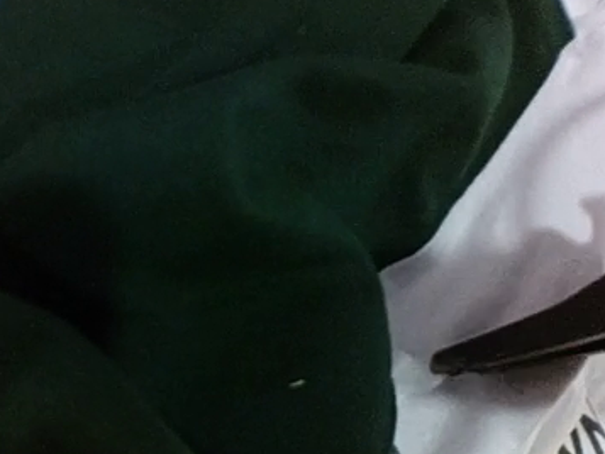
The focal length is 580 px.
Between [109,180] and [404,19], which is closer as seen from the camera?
[109,180]

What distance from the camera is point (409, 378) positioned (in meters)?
0.146

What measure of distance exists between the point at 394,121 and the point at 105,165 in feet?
0.226

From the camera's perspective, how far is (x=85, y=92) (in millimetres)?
109

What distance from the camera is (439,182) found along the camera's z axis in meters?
0.150

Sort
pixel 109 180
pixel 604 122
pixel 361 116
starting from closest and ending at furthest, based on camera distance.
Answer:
pixel 109 180 → pixel 361 116 → pixel 604 122

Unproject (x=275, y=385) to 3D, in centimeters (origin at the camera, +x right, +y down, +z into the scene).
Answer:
(-0.5, 3.0, 10.5)

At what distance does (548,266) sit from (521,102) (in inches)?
2.06

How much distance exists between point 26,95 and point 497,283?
0.434 feet

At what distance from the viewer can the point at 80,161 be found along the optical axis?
9.9 centimetres

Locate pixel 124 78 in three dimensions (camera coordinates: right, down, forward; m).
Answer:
(-0.036, -0.031, 0.113)

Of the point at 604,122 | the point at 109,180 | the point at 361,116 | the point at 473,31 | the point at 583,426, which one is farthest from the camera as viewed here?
the point at 583,426

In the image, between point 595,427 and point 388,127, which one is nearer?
point 388,127

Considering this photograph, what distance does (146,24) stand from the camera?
11.6cm

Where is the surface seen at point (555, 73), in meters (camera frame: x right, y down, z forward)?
(0.087, -0.053, 0.182)

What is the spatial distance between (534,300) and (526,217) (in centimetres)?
2.5

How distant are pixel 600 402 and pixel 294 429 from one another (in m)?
0.185

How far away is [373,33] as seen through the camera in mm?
143

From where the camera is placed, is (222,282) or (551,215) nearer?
(222,282)

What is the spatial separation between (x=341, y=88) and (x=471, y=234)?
64 mm

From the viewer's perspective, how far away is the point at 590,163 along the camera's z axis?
0.178 m

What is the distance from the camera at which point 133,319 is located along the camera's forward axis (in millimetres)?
106

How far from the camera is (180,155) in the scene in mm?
103
